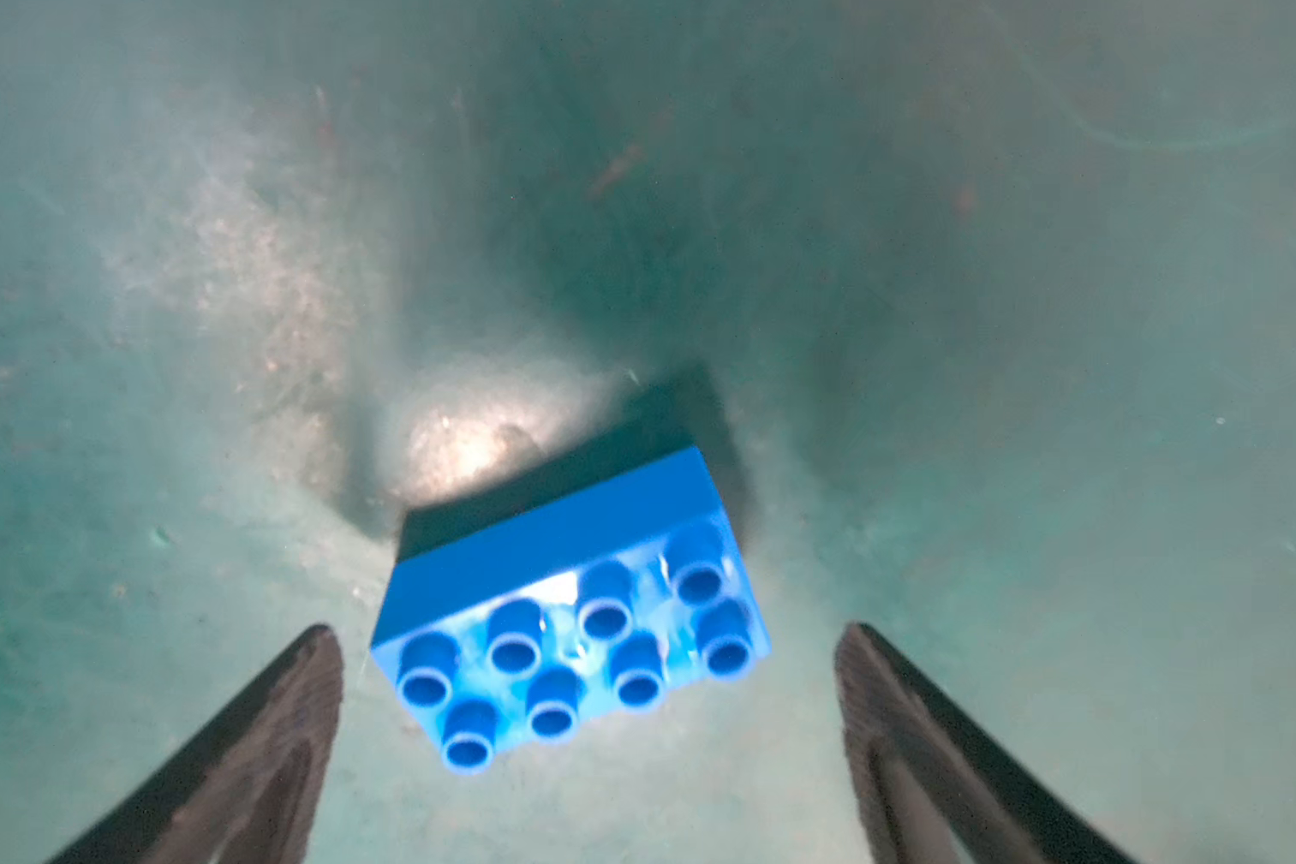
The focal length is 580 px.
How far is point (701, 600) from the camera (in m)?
0.090
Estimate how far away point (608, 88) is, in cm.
8.6
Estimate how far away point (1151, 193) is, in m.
0.095
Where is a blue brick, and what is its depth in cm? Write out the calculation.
Pixel: (545, 624)
Edge pixels: (395, 687), (739, 552)
Span in pixels = √((739 - 395)² + (687 - 552)²) = 370 px
True span ≈ 5.9 cm
Distance from the camera = focal length · true span / span in pixels = 580 · 5.9 / 370 = 9.2 cm
